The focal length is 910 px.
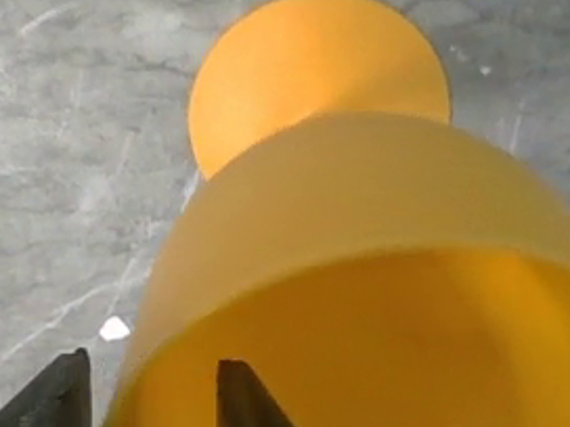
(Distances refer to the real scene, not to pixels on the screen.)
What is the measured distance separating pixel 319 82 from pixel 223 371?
0.14 m

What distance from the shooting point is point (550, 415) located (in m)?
0.16

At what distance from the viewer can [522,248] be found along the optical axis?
0.11 metres

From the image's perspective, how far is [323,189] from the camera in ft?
0.42

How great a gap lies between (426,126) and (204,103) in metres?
0.12

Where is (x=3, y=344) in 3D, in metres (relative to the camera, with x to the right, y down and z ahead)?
(-0.096, 0.045, 0.300)

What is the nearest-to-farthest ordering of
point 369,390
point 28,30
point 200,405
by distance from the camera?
point 200,405 → point 369,390 → point 28,30

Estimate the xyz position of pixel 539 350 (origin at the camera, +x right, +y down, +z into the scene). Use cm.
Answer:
(4.5, 2.5, 16.8)

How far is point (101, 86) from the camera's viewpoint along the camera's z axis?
0.860ft

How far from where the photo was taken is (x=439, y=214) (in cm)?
11.6

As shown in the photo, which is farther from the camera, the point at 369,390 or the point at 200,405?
the point at 369,390

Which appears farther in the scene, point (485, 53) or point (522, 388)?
point (485, 53)

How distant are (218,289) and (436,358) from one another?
0.285ft

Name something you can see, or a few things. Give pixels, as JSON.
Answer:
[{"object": "orange glass", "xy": [413, 312]}]

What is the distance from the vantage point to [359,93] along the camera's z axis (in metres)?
0.26

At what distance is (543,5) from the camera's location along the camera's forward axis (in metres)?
0.26

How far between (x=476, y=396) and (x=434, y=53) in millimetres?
117

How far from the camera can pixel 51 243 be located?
28.4cm
